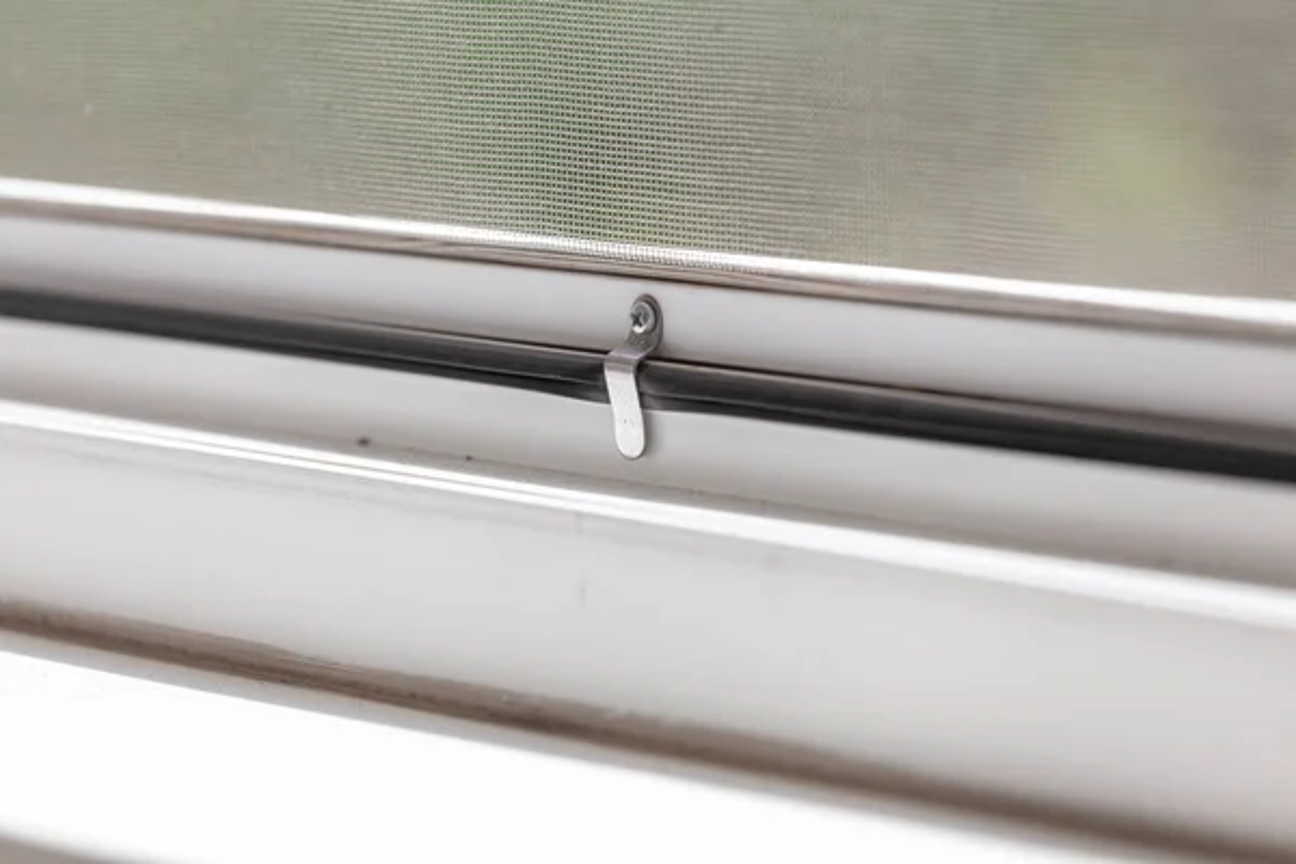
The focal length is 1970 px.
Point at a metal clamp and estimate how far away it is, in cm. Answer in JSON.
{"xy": [627, 376], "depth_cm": 44.6}
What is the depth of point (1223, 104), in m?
0.402
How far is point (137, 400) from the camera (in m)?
0.498
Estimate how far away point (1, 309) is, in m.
0.499
